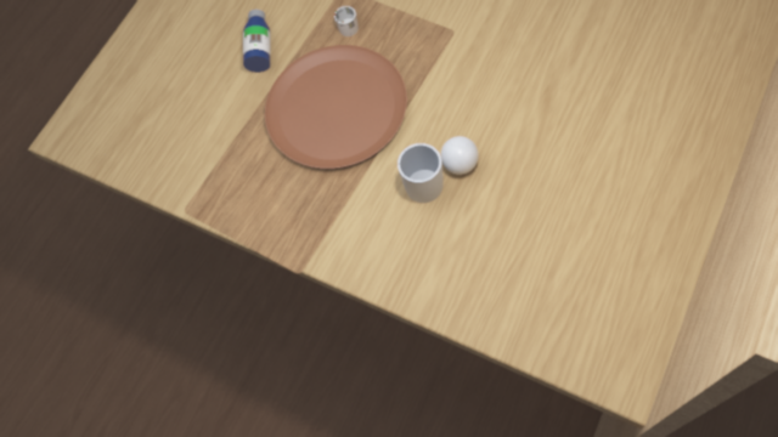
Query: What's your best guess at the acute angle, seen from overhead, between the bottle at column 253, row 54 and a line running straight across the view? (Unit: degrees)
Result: About 86 degrees
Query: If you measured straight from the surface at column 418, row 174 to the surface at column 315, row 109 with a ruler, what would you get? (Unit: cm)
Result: About 21.2 centimeters
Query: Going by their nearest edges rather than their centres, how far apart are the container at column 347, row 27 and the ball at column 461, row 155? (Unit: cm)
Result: About 28.6 centimeters
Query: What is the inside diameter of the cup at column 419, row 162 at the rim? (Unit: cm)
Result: About 5.7 centimeters
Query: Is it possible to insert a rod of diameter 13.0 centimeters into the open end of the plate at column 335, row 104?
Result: Yes
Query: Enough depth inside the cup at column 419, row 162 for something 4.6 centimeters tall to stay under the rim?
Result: Yes
